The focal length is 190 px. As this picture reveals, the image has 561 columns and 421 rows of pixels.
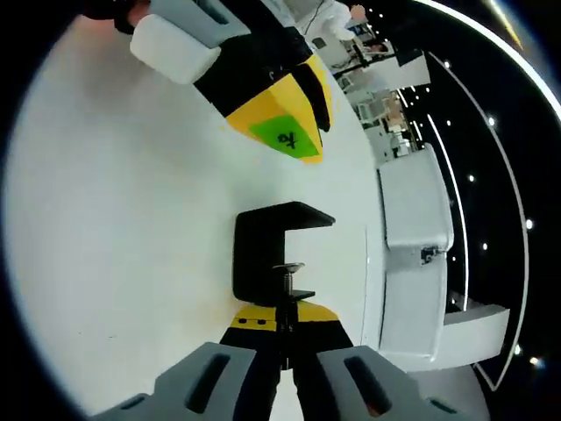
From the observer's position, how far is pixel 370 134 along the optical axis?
2.598 m

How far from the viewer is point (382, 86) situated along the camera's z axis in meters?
2.953

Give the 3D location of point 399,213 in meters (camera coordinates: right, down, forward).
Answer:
(0.420, 0.007, 0.630)

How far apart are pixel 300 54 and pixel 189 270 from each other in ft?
0.404

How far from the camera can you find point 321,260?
209 millimetres

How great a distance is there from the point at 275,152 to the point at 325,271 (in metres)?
0.147

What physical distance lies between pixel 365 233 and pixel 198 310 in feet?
1.255

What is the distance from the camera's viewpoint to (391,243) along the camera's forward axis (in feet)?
2.071

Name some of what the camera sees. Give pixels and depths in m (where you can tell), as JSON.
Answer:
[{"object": "white desk", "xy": [114, 246]}, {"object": "white bins", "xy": [412, 219], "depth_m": 0.584}, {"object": "black C-clamp", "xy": [270, 254]}]

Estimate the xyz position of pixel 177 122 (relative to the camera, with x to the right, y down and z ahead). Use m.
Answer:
(-0.070, -0.056, 0.090)

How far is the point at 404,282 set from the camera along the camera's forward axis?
54.4 centimetres

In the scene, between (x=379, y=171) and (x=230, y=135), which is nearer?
(x=230, y=135)

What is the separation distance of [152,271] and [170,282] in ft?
0.038

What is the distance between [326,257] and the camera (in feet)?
0.726

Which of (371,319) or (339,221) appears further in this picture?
(371,319)

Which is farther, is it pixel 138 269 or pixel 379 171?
pixel 379 171

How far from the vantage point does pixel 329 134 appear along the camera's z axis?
0.297m

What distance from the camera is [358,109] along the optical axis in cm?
285.7
